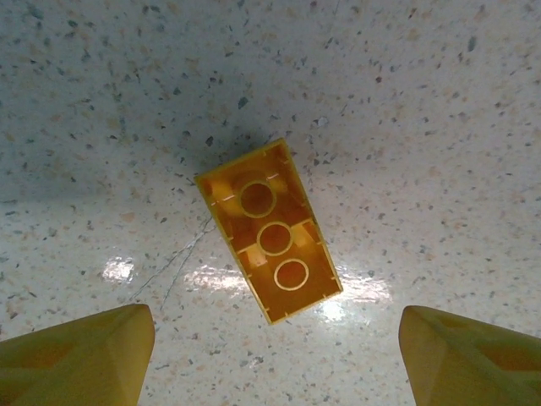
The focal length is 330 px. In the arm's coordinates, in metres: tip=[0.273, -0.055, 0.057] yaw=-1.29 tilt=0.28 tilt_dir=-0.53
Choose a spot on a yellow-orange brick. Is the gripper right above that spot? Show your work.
Yellow-orange brick: pixel (269, 230)
Where the gripper would land: (257, 269)
Offset right in the image ~ 0.003 m
Offset up in the image ~ 0.016 m
Image right, in the arm's axes = (cos(yaw), sin(yaw)) = (cos(-1.29), sin(-1.29)) = (0.277, -0.961)
Image up, in the arm's axes = (-sin(yaw), cos(yaw)) = (0.961, 0.277)
Move = offset right * image right + offset up * image up = 0.003 * (0.277, -0.961) + 0.016 * (0.961, 0.277) = (0.016, 0.002) m
Goal = tip + move = (0.273, -0.055) + (0.016, 0.002) = (0.289, -0.053) m
Length of the move = sqrt(0.016**2 + 0.002**2) = 0.016 m
Lined up (within 0.02 m)? 0.016 < 0.02, so yes
